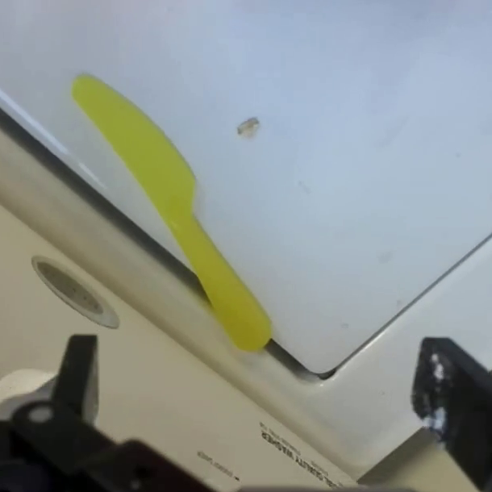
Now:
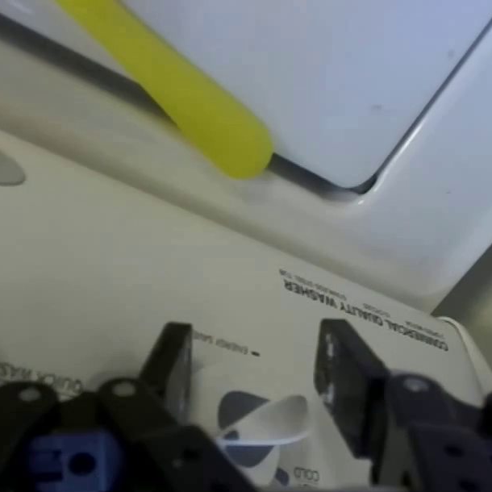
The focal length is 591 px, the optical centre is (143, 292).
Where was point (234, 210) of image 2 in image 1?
[234, 371]
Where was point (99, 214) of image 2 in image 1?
[157, 358]
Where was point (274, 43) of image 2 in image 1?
[288, 271]
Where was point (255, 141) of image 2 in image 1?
[260, 328]
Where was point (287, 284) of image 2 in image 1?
[263, 434]
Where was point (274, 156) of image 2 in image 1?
[270, 341]
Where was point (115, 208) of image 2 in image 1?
[167, 356]
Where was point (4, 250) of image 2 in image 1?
[102, 371]
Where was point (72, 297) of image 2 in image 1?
[136, 411]
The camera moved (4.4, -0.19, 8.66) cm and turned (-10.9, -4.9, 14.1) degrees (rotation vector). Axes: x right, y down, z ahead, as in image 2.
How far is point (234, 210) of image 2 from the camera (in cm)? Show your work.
Match in image 1: (234, 371)
Lens distortion: small
Without the rotation = (234, 371) rotated by (10.9, 4.9, -14.1) degrees = (289, 228)
Parallax in x = 289 - 234 = 55 px
Pixels from centre = 289 - 143 = 146 px
Depth = (focal length × move right - pixels from centre × move ahead) / parallax = (591 × 4.4 - 146 × 8.66) / 55 = (2600.4 - 1264.36) / 55 = 1336.04 / 55 = 24.3 cm
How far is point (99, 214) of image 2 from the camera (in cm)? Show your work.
Match in image 1: (157, 358)
Lens distortion: small
Without the rotation = (157, 358) rotated by (10.9, 4.9, -14.1) degrees = (209, 235)
Parallax in x = 209 - 99 = 110 px
Pixels from centre = 209 - 143 = 66 px
Depth = (focal length × move right - pixels from centre × move ahead) / parallax = (591 × 4.4 - 66 × 8.66) / 110 = (2600.4 - 571.56) / 110 = 2028.84 / 110 = 18.4 cm
